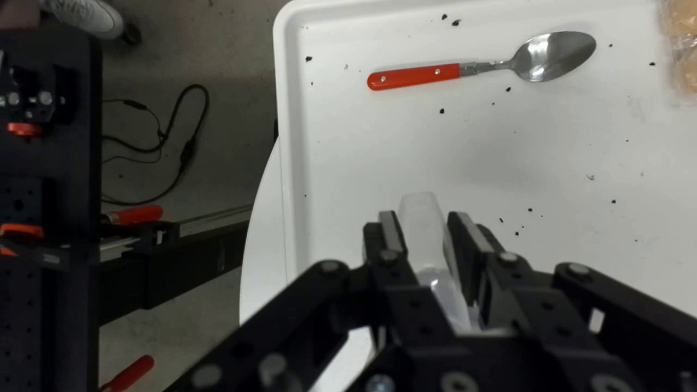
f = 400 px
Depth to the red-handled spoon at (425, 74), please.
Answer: Around 377 millimeters.
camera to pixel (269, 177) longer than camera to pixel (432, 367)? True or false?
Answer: true
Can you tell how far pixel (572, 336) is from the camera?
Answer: Roughly 88 millimeters.
